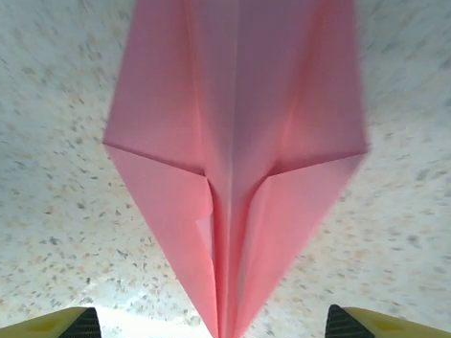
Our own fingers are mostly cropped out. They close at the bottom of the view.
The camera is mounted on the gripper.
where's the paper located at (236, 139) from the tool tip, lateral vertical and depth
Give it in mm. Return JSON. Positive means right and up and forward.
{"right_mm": 11, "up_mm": 16, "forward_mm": 94}
